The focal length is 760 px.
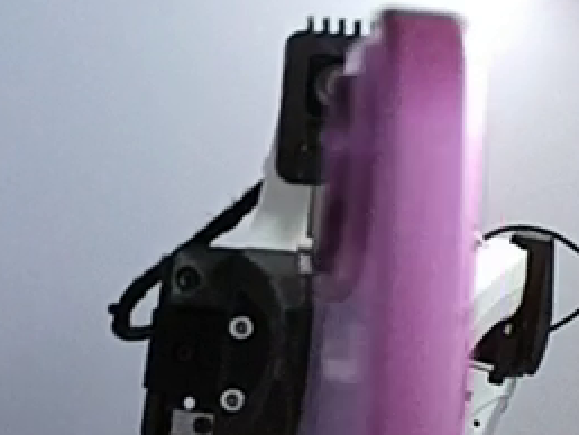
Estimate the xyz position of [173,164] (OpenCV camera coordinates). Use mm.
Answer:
(-120, -55, 779)

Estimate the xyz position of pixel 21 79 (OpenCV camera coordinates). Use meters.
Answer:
(-0.291, -0.150, 0.775)

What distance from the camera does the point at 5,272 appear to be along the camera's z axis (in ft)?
2.603

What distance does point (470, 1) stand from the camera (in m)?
0.756

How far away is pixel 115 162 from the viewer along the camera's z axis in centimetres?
78.0

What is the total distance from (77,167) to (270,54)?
237 mm

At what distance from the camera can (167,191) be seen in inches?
30.75

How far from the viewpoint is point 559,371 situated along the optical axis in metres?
0.788

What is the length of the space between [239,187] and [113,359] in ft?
0.766

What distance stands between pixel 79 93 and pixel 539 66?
49.0 centimetres

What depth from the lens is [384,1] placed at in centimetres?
75.6

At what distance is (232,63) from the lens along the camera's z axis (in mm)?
768

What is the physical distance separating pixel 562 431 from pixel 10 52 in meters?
0.745

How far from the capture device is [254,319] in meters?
0.218

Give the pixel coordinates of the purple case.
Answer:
(391, 359)
